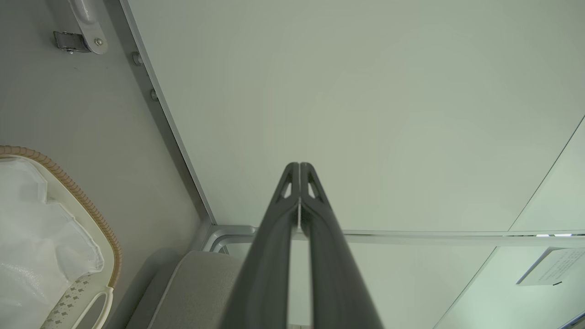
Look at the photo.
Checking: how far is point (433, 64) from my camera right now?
48.7cm
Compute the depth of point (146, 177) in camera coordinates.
64.9cm
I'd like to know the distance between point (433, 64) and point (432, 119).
13.9cm
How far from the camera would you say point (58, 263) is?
36.2cm
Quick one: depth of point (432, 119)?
55.9cm
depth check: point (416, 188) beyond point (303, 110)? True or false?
True
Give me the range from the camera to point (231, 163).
72.1cm
